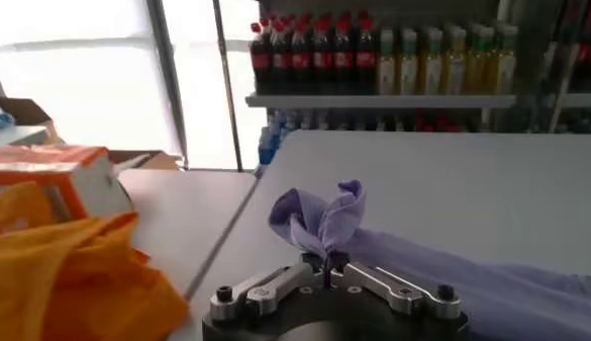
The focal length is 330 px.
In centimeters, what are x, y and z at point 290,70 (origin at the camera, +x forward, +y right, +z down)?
(115.3, -1.7, -34.3)

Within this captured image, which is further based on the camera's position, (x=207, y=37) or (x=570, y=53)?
(x=207, y=37)

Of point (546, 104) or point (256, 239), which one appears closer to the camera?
point (256, 239)

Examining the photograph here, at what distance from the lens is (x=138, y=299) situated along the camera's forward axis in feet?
0.881

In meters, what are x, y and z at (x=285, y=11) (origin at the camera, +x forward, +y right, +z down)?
(1.375, -0.041, -0.649)

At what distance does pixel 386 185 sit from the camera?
46.5 centimetres

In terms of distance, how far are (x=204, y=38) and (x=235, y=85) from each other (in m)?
0.297

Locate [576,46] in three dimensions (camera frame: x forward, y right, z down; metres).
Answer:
(0.856, 0.738, -0.326)

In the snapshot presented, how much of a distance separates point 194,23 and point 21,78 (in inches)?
49.68

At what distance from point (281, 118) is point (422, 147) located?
940 millimetres

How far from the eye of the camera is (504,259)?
1.064 feet

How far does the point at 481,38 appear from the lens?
1010 millimetres

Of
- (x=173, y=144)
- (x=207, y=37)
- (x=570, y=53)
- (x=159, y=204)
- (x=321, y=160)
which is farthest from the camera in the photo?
(x=173, y=144)

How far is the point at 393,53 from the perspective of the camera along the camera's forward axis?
107.7 cm

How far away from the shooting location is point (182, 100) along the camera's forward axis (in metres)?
1.998

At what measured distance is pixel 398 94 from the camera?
1119mm

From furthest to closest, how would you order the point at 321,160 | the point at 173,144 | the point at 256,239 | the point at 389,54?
the point at 173,144 > the point at 389,54 > the point at 321,160 > the point at 256,239

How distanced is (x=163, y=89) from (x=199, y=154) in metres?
0.440

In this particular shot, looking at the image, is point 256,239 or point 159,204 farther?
point 159,204

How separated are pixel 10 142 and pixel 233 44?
3.918 ft

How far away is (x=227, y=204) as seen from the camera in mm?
444

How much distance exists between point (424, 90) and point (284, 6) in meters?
0.678

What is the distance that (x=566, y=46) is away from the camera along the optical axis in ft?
2.833
